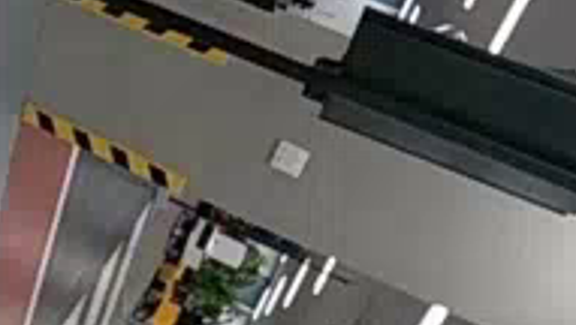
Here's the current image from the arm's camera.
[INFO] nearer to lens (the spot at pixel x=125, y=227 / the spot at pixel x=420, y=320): The spot at pixel x=420, y=320
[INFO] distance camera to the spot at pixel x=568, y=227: 2.60 meters
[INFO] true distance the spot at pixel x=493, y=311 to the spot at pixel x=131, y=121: 1.60 meters
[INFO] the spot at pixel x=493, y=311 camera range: 2.78 meters
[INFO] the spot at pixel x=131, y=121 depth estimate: 2.65 meters
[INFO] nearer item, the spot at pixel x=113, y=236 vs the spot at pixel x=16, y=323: The spot at pixel x=16, y=323
